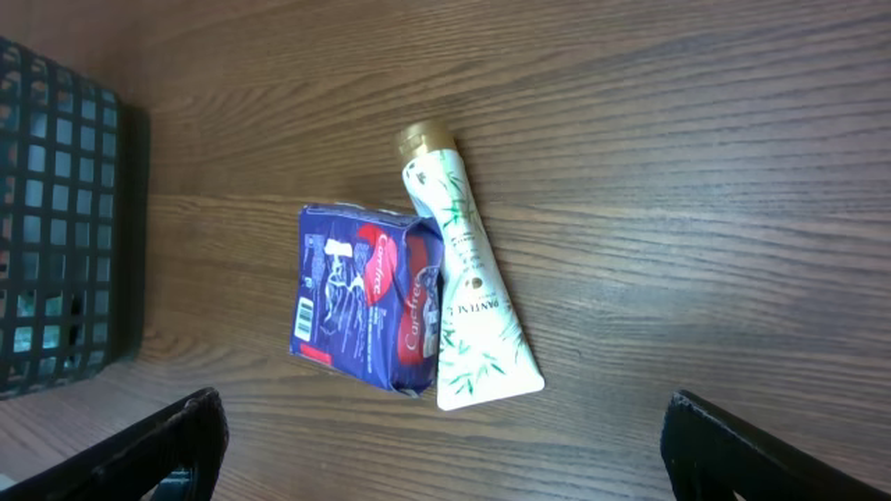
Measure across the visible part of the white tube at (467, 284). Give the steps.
Physical size ≈ 21.0 cm
Edge pixels: (432, 121), (492, 400)
Apparent size = √((492 - 432)² + (400 - 121)²) = 285 px
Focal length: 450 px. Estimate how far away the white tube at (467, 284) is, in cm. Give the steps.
Depth = focal length × physical size / apparent size = 450 × 21.0 / 285 = 33.2 cm
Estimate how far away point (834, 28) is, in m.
0.27
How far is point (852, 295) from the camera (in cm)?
25.5
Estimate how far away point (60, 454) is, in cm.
60.2
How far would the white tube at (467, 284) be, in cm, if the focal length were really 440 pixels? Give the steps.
Depth = focal length × physical size / apparent size = 440 × 21.0 / 285 = 32.4 cm
